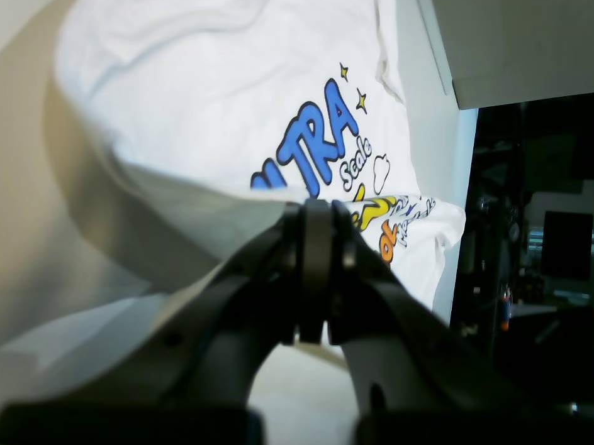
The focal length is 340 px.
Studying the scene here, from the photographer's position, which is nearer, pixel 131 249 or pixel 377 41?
pixel 131 249

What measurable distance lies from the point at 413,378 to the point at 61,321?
0.510 ft

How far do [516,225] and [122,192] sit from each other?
1091 millimetres

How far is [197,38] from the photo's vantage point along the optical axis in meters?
0.20

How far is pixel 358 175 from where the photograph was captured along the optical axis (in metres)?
0.34

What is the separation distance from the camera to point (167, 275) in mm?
174

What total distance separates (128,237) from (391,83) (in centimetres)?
33.2

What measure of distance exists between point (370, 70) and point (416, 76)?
0.15 meters

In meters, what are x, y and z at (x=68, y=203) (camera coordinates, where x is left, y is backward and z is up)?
(0.099, -0.155, 0.008)

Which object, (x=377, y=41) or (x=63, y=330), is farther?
(x=377, y=41)

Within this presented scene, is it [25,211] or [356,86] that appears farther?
[356,86]

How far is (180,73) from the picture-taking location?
0.19 meters

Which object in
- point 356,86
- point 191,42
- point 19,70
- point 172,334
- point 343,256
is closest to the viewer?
point 172,334

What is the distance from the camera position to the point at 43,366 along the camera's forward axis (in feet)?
0.49

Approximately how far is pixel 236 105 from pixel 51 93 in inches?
3.99

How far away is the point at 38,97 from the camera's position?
0.475 feet

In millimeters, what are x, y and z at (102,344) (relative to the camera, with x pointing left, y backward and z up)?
(87, -158, -55)

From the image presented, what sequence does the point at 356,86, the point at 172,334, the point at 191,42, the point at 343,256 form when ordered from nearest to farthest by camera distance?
the point at 172,334 → the point at 343,256 → the point at 191,42 → the point at 356,86

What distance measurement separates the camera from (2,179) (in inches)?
5.42

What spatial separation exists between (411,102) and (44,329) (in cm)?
45.1

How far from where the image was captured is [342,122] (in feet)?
1.04

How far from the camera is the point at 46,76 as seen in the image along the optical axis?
0.15 m

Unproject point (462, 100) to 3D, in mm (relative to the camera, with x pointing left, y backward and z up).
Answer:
(-333, -668, 246)
